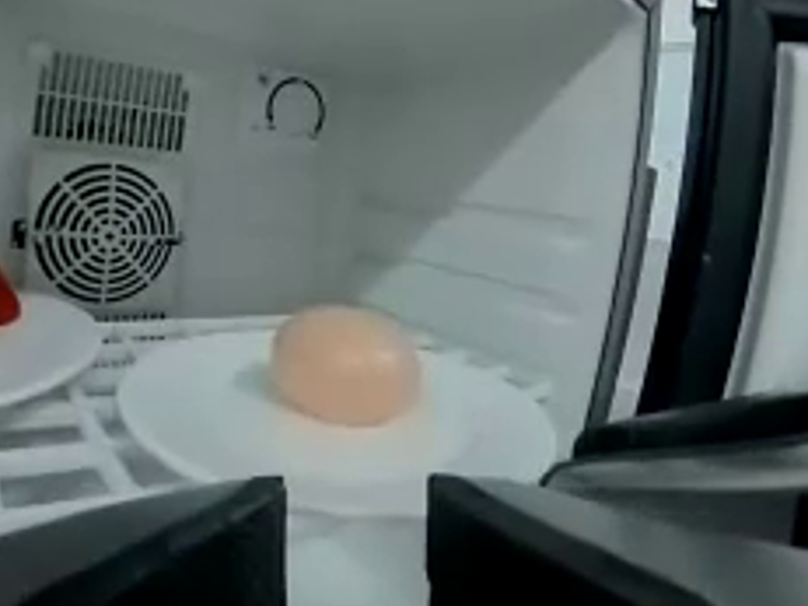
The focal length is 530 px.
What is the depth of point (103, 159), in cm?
27.2
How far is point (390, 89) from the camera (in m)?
0.35
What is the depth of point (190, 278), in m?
0.32
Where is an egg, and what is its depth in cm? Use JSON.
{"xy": [348, 362], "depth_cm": 17.4}
